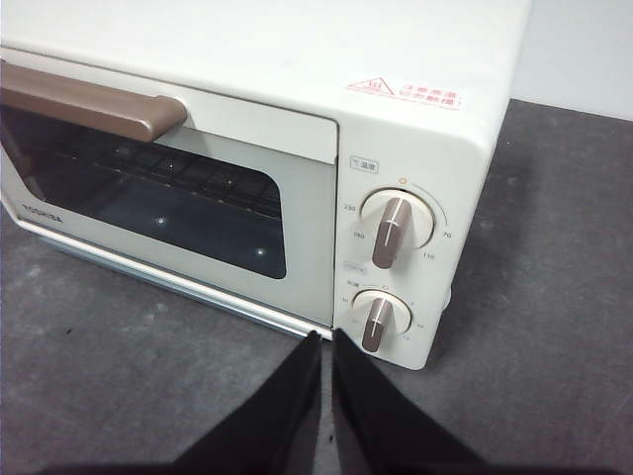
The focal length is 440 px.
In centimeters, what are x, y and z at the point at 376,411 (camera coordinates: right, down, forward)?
(0.9, 3.1, 7.8)

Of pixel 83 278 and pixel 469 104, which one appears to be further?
pixel 83 278

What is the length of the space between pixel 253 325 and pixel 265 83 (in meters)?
0.20

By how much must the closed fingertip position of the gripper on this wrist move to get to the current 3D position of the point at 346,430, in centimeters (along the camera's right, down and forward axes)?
(0.4, 1.0, -3.2)

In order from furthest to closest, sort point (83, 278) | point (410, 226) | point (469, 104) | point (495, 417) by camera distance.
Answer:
point (83, 278), point (495, 417), point (410, 226), point (469, 104)

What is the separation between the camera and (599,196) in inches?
18.19

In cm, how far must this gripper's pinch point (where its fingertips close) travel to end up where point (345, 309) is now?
15.1

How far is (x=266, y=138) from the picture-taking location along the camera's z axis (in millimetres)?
209

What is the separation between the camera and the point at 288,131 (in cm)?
20.1

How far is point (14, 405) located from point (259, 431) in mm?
311

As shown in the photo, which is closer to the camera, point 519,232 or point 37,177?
point 37,177

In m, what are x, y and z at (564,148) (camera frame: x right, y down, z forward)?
(0.280, -0.102, 0.524)

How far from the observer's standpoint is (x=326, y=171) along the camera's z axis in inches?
8.23

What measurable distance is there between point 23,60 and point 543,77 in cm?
56.6

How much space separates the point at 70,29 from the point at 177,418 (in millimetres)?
240

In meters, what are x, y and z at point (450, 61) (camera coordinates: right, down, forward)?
(0.060, -0.083, 0.214)

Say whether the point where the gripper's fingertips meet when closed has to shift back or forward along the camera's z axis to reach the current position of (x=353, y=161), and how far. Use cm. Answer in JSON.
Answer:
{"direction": "forward", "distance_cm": 7.5}

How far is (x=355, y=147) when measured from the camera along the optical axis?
0.632 feet

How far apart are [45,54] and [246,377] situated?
0.748 ft

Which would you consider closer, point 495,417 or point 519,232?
point 495,417

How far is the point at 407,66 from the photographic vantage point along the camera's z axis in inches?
8.27

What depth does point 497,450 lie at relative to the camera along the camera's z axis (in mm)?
281

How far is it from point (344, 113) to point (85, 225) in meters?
0.26

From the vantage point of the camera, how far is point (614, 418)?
0.970 feet

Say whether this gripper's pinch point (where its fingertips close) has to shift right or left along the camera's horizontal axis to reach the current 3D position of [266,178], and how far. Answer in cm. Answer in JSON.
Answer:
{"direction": "left", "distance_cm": 3.1}

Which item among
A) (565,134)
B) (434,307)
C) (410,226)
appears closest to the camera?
(410,226)

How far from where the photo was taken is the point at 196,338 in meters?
0.34
